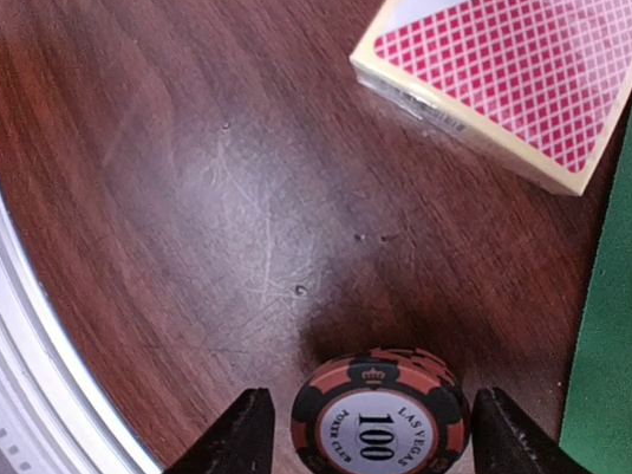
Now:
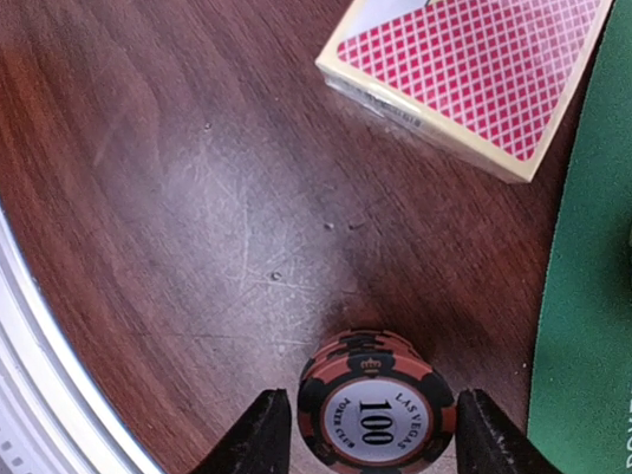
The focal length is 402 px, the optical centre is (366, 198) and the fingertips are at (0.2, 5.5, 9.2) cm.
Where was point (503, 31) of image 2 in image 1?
[555, 29]
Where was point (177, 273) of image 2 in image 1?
[193, 284]
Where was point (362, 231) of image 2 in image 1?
[395, 242]
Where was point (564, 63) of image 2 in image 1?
[617, 67]
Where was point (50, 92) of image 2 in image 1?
[56, 88]
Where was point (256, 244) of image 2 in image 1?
[280, 255]
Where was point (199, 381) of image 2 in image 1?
[215, 396]
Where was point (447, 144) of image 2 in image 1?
[491, 151]
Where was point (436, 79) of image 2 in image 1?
[484, 81]
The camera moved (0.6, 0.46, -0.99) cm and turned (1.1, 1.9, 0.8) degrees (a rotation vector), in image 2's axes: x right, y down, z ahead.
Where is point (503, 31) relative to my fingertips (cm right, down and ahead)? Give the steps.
Match in image 1: (555, 29)
Lens distortion: too large to triangulate
Depth by eye ≈ 9.6 cm
Right of the camera ≈ 3.7 cm
Down from the camera ≈ -4.4 cm
From the fingertips = (right, down, depth) − fingertips = (3.7, -4.4, 9.6) − (0.2, 5.5, 9.2) = (3.5, -9.9, 0.4) cm
Would closing now pinch that exact spot? no
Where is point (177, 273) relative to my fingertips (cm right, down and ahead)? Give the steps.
Match in image 1: (193, 284)
Lens distortion: large, but it mostly cancels out here
Without the rotation = (193, 284) rotated by (-1.1, -1.9, -0.8) degrees = (177, 296)
Shift in y = 296 − 273 = 23 px
Pixels from centre = 296 − 198 = 98 px
Depth = (focal length × move down − pixels from centre × move ahead) / shift = (402 × 0.46 − 98 × (-0.99)) / 23 = (184.92 − (-97.02)) / 23 = 281.94 / 23 = 12.3 cm
Right of the camera ≈ -6.3 cm
Down from the camera ≈ 2.5 cm
From the fingertips = (right, down, depth) − fingertips = (-6.3, 2.5, 12.3) − (0.2, 5.5, 9.2) = (-6.5, -3.0, 3.1) cm
Would closing now pinch that exact spot? no
